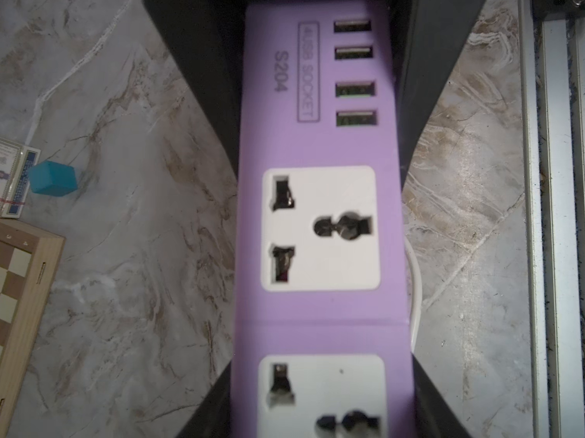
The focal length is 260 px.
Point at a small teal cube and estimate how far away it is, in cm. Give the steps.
Position in the image: (50, 175)
Endpoints: (52, 161), (52, 195)
Size in the image = 195 - 161 = 34 px
Actual size ≈ 3.9 cm
Distance = focal length * actual size / size in the image = 260 * 3.9 / 34 = 29.8 cm
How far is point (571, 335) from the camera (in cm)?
24.5
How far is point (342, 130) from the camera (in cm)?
7.7
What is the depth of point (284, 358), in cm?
6.7
